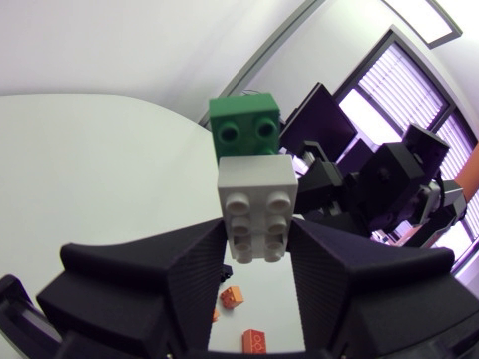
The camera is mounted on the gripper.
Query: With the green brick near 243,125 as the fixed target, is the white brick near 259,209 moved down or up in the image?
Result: up
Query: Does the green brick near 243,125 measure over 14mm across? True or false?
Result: true
